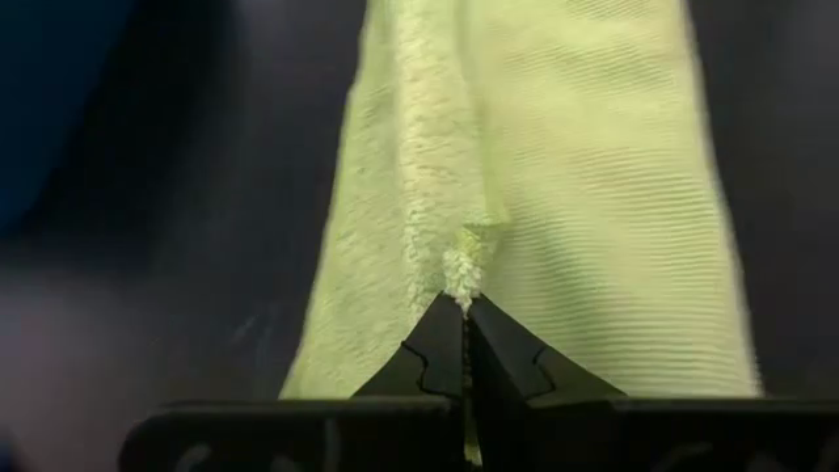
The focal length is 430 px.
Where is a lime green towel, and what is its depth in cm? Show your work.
Location: (528, 192)
Edge pixels: (332, 198), (719, 197)
Apparent span = √((719 - 332)² + (198 - 197)²) = 387 px
True span ≈ 14.0 cm
Distance from the camera = focal length × true span / apparent span = 430 × 14.0 / 387 = 15.6 cm
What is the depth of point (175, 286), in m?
0.171
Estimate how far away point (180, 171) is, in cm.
19.6
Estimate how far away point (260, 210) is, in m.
0.178
